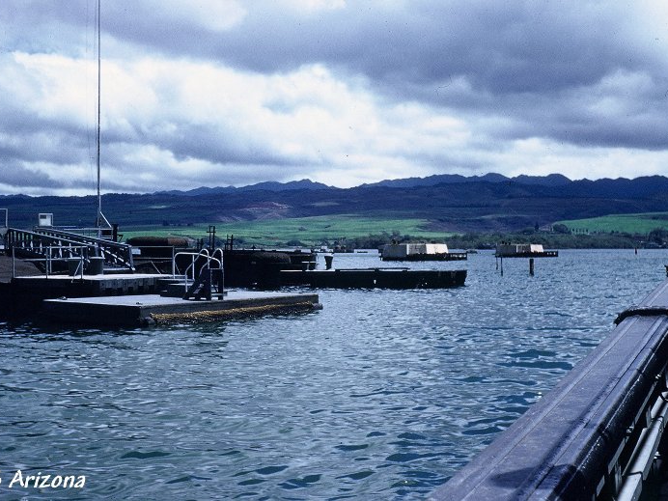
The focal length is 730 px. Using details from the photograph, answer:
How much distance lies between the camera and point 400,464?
11.4 m

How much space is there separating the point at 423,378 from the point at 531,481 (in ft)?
54.9

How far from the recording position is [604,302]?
53.7 metres

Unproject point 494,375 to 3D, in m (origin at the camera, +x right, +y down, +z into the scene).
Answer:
(4.41, 3.42, 20.19)

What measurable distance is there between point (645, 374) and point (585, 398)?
3.05ft

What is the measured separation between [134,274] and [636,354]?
32916mm

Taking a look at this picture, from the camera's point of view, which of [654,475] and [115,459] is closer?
[654,475]

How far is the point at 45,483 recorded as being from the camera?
1027 cm

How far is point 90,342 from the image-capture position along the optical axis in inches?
959

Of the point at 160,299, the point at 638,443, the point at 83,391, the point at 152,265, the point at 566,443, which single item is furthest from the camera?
the point at 152,265

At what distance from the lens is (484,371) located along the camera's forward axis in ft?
68.6

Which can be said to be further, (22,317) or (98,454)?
(22,317)

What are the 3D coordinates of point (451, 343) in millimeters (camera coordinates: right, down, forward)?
(4477, 3541, 28102)

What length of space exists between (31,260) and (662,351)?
32059 mm

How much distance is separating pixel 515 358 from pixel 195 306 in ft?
39.1

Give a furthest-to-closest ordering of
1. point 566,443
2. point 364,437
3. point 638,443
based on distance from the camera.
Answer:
point 364,437 → point 638,443 → point 566,443

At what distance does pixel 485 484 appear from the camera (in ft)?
9.49

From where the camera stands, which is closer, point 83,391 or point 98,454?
point 98,454

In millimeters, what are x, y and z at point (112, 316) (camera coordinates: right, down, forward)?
(-7932, 2352, 26204)

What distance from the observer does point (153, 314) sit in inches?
1035

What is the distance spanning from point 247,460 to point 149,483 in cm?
168

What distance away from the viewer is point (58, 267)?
3827 centimetres

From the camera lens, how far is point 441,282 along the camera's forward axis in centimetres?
6900
